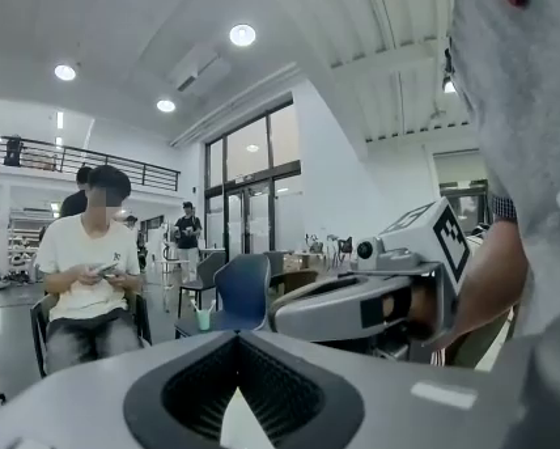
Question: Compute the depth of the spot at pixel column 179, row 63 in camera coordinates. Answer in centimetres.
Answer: The camera is 363.4 centimetres from the spot at pixel column 179, row 63.

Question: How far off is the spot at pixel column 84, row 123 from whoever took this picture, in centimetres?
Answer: Depth: 375.2 centimetres.

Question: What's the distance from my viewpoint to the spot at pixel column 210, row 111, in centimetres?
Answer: Estimated at 523.9 centimetres.

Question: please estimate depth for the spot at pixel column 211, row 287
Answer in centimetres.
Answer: About 196.0 centimetres.

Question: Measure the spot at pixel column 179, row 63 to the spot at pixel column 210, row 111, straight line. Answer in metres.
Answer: The distance is about 1.712 metres.

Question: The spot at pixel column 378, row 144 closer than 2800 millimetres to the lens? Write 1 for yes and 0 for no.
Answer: 0

